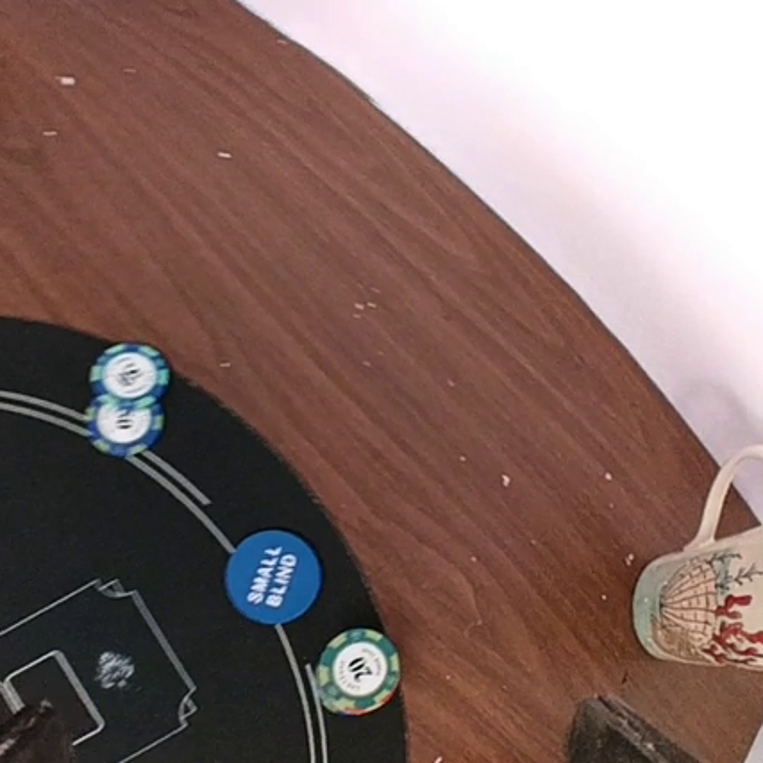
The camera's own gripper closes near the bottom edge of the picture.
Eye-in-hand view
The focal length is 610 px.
Input: How far must I push the gripper forward so the fingertips line up with the blue button near x=274, y=567? [centimetres] Digits only.
Output: 18.7
Input: I need to line up with the blue button near x=274, y=567. How far sideways? [centimetres] Digits only. Count right as positive.
Output: -2.1
